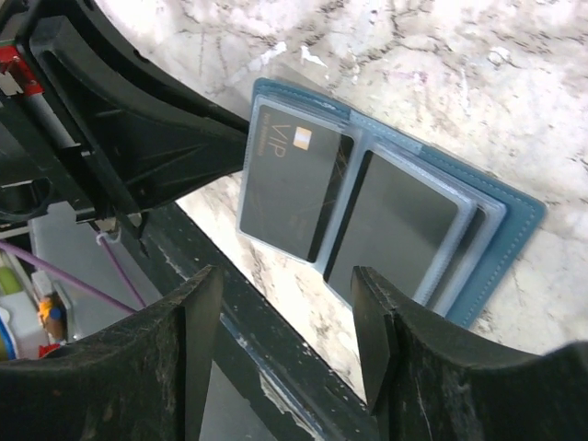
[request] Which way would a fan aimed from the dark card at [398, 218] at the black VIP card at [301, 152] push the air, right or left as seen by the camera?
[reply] left
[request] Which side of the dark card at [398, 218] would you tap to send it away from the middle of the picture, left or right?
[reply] left
